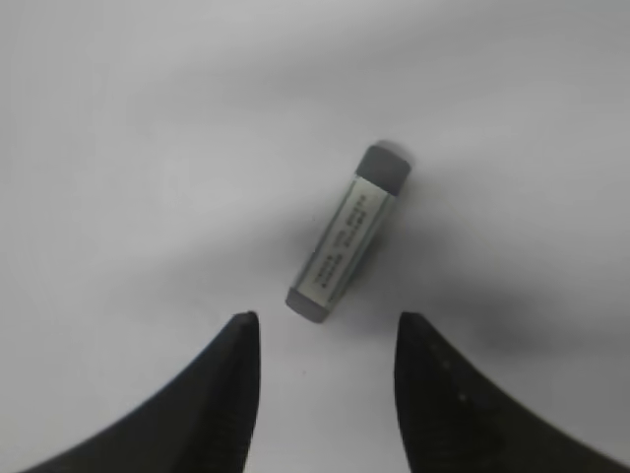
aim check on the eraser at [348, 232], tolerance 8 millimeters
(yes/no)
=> No
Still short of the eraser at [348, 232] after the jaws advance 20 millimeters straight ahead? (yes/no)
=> Yes
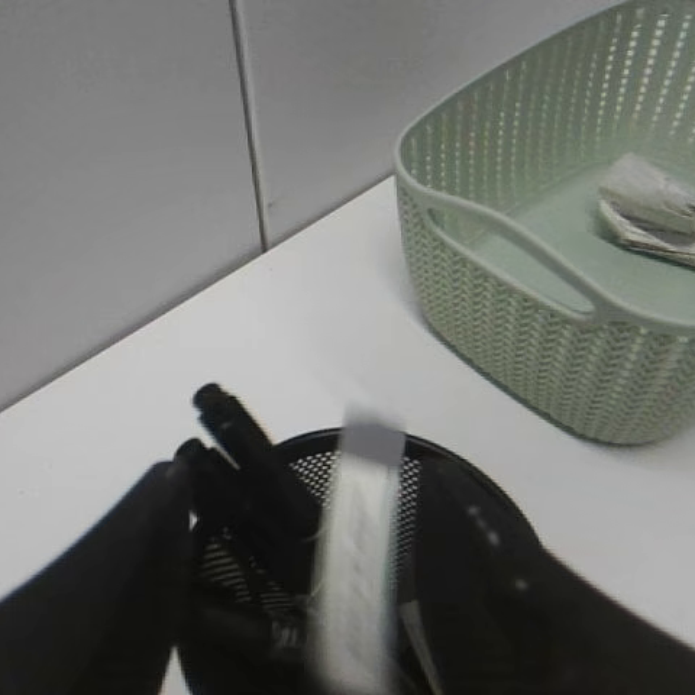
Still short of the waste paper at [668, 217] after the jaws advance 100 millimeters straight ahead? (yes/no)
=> Yes
